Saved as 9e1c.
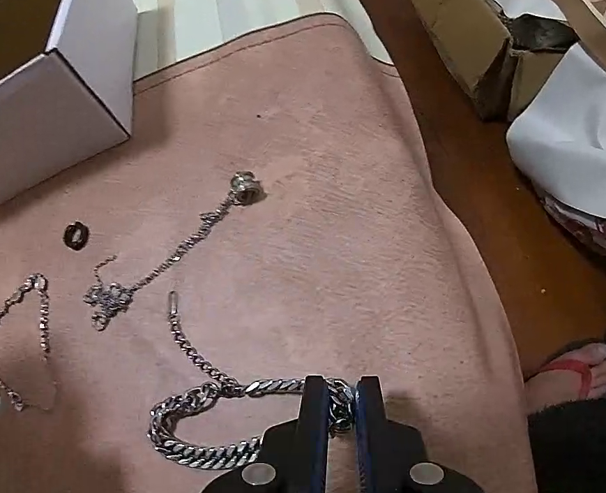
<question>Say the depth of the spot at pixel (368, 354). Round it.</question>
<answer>roughly 15 cm</answer>
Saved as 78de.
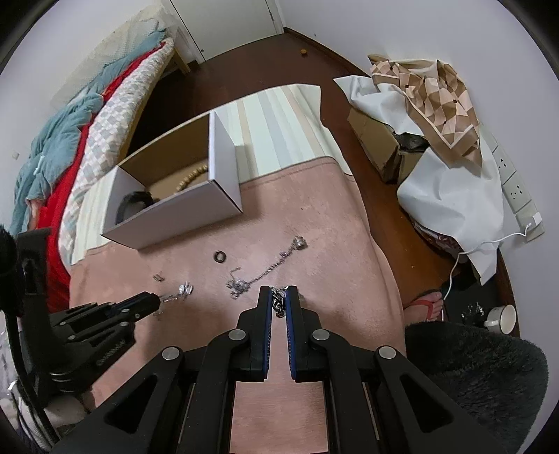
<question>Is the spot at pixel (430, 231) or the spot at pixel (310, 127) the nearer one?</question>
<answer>the spot at pixel (310, 127)</answer>
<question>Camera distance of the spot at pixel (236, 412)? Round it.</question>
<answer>roughly 17 cm</answer>
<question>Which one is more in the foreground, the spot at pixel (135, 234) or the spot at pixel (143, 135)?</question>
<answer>the spot at pixel (135, 234)</answer>
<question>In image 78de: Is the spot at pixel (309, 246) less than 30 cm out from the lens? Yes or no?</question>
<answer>yes</answer>
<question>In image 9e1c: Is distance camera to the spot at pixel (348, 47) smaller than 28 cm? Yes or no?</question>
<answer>yes</answer>
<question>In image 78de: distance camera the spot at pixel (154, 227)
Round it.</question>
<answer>roughly 23 cm</answer>
